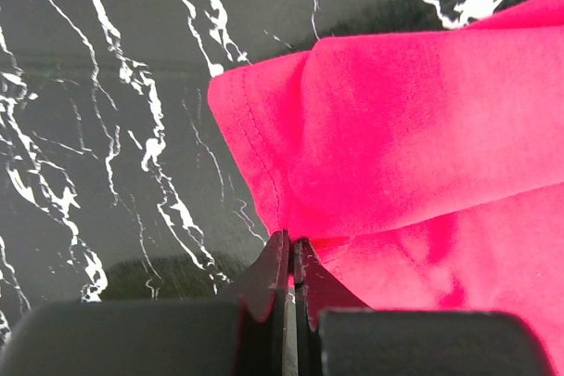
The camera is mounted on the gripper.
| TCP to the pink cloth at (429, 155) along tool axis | 13 mm. |
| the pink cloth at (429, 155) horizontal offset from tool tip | 49 mm to the right. |
